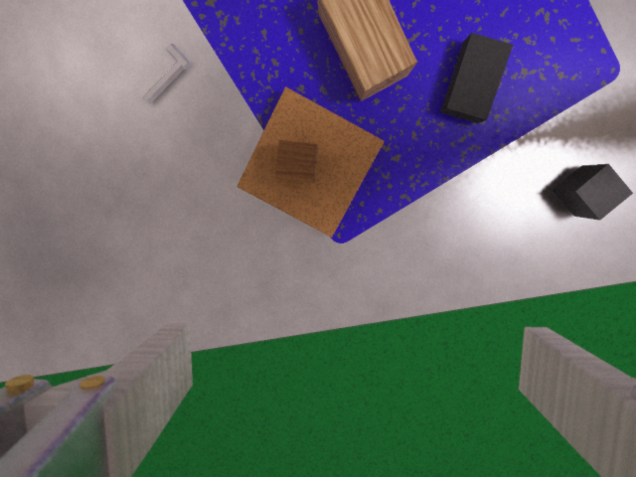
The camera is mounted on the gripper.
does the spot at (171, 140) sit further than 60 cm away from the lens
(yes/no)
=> no
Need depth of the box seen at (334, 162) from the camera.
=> 35.4 cm
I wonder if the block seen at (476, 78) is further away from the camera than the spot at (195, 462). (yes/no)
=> no
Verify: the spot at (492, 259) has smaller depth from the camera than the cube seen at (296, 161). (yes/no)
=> no
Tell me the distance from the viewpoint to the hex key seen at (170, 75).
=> 36.0 cm
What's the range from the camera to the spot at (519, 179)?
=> 37.1 cm
